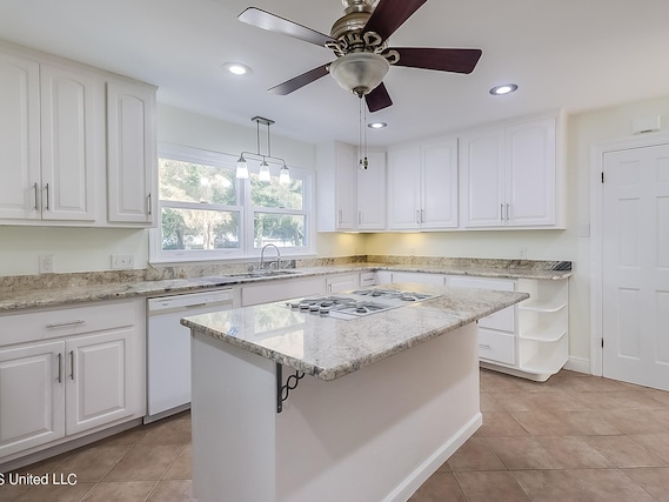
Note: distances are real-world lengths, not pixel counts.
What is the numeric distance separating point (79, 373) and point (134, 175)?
1352 mm

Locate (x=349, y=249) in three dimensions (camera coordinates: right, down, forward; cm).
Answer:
(22, -2, 473)

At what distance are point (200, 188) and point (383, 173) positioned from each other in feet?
7.14

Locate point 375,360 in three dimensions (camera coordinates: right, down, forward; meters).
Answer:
(0.12, 0.32, 1.01)

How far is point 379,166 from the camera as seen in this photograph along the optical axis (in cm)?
434

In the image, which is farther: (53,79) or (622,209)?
(622,209)

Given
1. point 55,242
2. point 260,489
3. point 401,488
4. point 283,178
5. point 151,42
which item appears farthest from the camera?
point 283,178

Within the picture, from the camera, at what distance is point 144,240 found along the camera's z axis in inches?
115

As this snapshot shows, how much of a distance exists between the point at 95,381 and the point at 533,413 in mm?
2932

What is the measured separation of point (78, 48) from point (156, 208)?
1.07m

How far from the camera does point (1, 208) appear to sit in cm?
212

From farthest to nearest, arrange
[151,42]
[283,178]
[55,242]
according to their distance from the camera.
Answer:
[283,178] > [55,242] > [151,42]

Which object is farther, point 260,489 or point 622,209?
point 622,209

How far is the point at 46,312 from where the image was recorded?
2024mm

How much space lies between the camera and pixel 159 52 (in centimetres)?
217

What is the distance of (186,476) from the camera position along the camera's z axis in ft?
6.27

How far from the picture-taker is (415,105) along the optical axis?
295cm

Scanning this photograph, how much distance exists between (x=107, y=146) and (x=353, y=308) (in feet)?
6.88

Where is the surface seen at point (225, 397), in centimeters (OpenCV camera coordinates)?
(-44, 59, 143)

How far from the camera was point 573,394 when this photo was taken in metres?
2.73

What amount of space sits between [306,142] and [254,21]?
9.63ft

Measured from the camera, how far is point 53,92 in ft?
7.39
